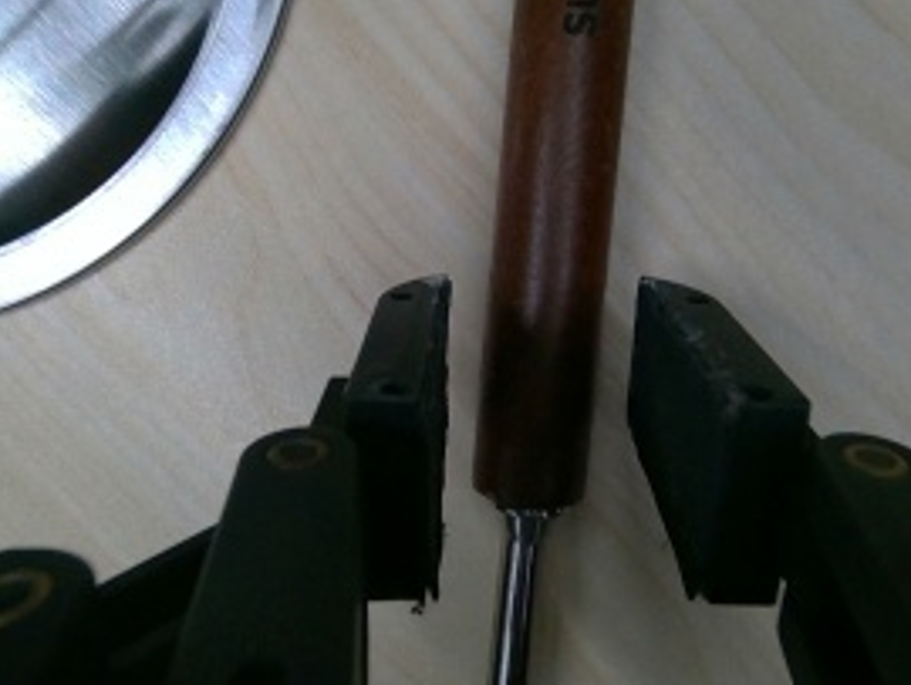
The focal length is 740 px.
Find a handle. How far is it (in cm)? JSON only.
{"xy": [561, 129], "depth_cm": 9.0}
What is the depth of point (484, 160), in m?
0.122
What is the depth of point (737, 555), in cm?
7.2
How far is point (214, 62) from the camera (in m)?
0.120
